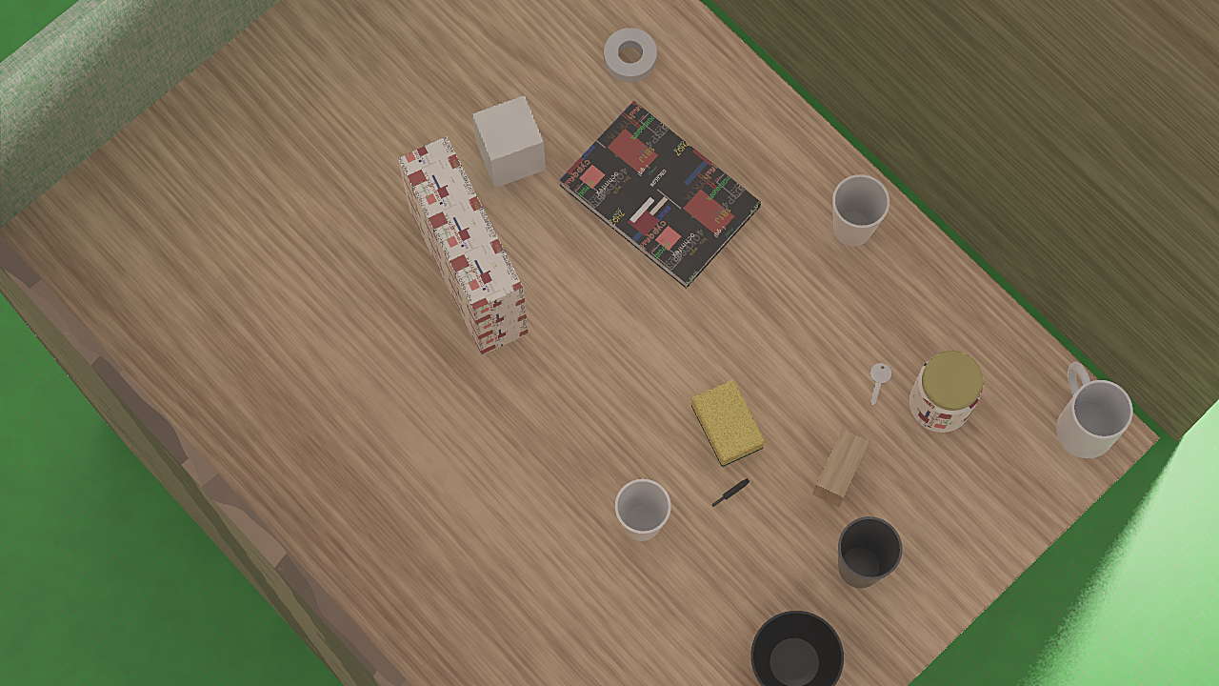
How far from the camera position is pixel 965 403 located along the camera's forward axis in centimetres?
256.3

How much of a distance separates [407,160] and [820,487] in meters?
0.621

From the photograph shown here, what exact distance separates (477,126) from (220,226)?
1.151ft

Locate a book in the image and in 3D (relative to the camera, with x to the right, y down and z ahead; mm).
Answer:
(660,193), at (64, -186, 2734)

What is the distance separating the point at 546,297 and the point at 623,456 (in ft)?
0.736

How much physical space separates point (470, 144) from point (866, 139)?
41.51 inches

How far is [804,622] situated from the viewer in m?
2.567

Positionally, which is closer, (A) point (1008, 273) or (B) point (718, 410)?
(B) point (718, 410)

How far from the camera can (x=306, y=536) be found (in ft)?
8.597

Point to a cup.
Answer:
(642, 509)

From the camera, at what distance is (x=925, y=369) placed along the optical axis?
2.577m

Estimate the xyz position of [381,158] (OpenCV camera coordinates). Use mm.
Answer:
(-288, -233, 2767)

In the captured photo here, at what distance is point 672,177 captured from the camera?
2740 mm

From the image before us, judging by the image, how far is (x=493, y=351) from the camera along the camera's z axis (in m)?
2.691

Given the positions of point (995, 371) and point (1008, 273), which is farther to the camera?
point (1008, 273)

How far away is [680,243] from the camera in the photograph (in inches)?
106.85

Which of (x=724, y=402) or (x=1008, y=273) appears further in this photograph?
(x=1008, y=273)

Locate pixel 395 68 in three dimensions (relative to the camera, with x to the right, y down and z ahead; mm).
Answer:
(-274, -352, 2805)

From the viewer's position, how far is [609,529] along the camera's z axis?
8.610 ft
